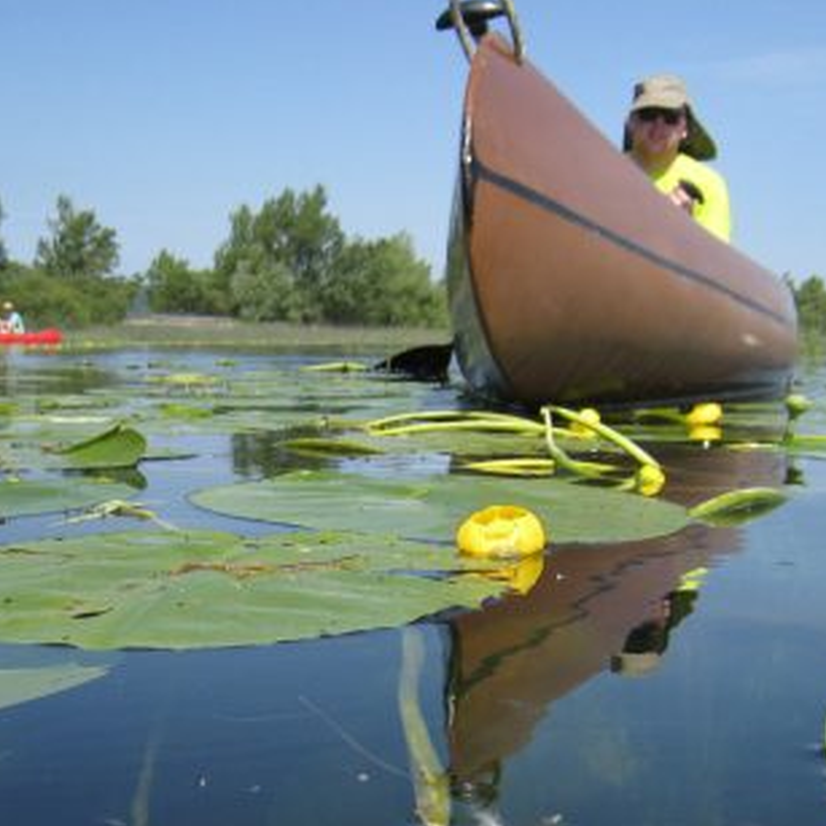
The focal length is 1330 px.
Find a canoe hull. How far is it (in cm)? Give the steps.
Pixel: (593, 265)
Endpoints: (461, 141), (754, 396)
Apparent span = √((754 − 461)² + (396 − 141)²) = 388 px
Real span ≈ 95.0 cm
Depth = focal length × real span ÷ apparent span = 1330 × 95.0 ÷ 388 = 325.6 cm
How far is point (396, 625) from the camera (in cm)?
146.2
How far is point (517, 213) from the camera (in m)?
3.018
